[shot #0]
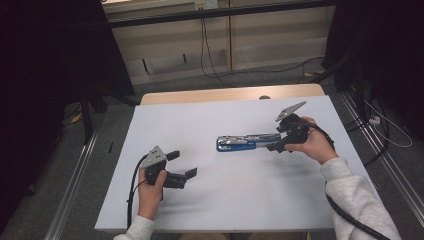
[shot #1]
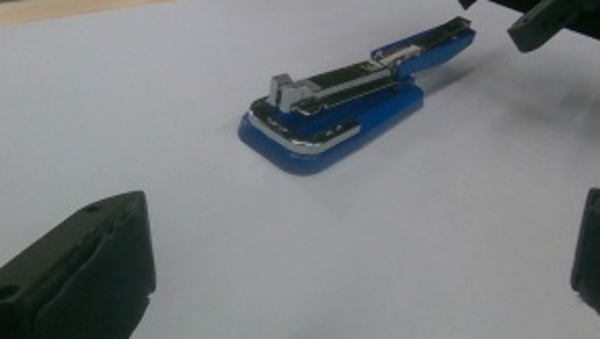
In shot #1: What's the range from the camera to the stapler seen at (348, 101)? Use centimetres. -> I'd say 26.1 centimeters.
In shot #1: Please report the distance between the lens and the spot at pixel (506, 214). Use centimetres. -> Roughly 23.4 centimeters.
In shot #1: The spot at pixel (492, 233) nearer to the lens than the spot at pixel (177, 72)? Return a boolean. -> true
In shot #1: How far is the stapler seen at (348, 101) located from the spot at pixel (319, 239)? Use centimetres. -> The distance is about 9.4 centimeters.
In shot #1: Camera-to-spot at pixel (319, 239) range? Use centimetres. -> About 20.2 centimeters.
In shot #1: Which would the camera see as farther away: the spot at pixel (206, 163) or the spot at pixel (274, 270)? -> It's the spot at pixel (206, 163).
